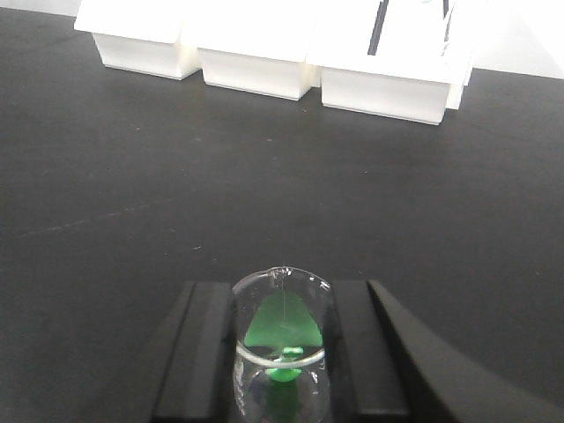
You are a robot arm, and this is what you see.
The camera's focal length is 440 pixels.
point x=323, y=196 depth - 35 centimetres.
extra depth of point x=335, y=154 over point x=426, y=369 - 31 centimetres.
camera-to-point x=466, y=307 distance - 26 centimetres.
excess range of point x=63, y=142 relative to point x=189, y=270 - 14 centimetres.
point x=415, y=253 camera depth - 29 centimetres.
